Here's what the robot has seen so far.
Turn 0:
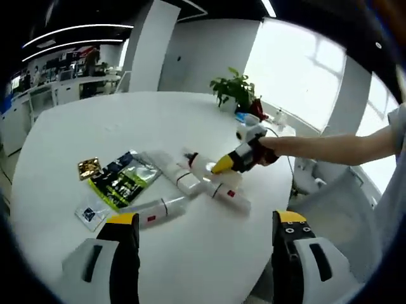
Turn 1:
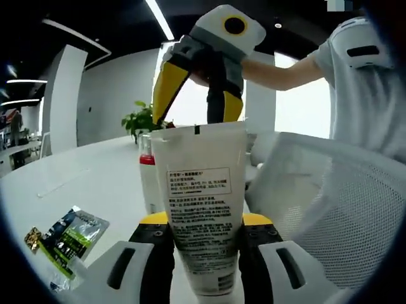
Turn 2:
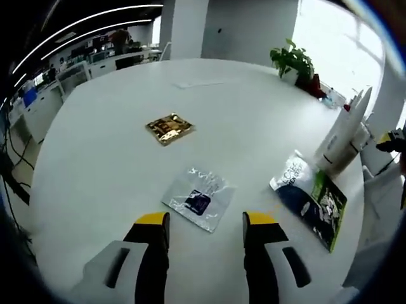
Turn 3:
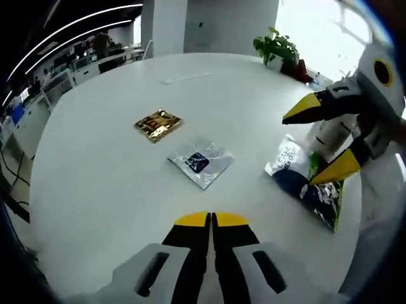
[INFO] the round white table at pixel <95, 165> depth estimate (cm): 14.3
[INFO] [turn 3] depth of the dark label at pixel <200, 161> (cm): 16.5
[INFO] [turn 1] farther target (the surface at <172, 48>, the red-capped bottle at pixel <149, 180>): red-capped bottle at pixel <149, 180>
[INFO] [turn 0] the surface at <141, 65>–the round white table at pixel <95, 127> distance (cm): 249.5
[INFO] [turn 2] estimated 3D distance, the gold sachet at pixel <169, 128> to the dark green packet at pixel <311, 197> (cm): 24.6
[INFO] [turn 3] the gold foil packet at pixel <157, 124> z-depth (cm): 20.4
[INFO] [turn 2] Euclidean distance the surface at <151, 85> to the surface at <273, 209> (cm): 43.0
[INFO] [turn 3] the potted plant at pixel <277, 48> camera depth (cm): 61.2
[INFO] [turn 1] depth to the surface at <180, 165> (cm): 7.2
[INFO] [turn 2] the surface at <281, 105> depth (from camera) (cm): 36.2
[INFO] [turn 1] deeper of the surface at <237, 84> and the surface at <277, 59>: surface at <277, 59>
